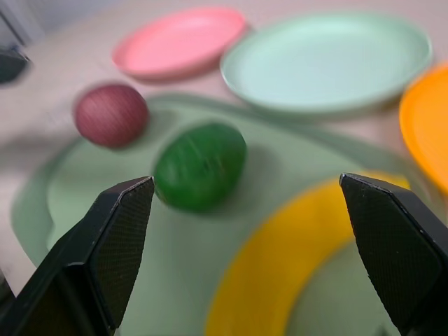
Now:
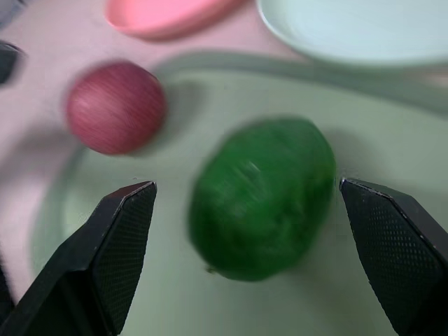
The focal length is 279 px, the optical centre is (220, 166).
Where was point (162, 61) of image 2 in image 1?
[149, 95]
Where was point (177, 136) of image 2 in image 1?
[151, 141]
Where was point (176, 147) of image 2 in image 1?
[149, 148]
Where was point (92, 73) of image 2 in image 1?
[102, 87]
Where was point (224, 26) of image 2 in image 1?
[197, 80]
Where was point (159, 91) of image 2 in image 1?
[146, 108]
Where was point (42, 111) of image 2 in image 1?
[39, 118]
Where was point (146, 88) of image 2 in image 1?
[137, 103]
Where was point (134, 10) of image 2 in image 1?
[133, 60]
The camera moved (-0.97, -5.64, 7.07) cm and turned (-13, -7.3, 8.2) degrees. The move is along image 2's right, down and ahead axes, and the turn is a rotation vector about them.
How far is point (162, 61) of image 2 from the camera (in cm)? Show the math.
In image 1: (149, 95)
Lens distortion: small
With the camera's turn undone = (149, 95) rotated by (13, 7.3, -8.2) degrees = (167, 35)
Shift in y = 35 - 61 = -26 px
Pixels from centre = 35 - 166 = -131 px
Depth = (focal length × move down - pixels from centre × move ahead) / shift = (279 × (-5.64) - (-131) × 7.07) / (-26) = (-1573.56 - (-926.17)) / (-26) = -647.39 / (-26) = 24.9 cm
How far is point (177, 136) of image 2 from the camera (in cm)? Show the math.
In image 1: (151, 141)
Lens distortion: small
With the camera's turn undone = (151, 141) rotated by (13, 7.3, -8.2) degrees = (178, 84)
Shift in y = 84 - 136 = -52 px
Pixels from centre = 84 - 166 = -82 px
Depth = (focal length × move down - pixels from centre × move ahead) / shift = (279 × (-5.64) - (-82) × 7.07) / (-52) = (-1573.56 - (-579.74)) / (-52) = -993.82 / (-52) = 19.1 cm
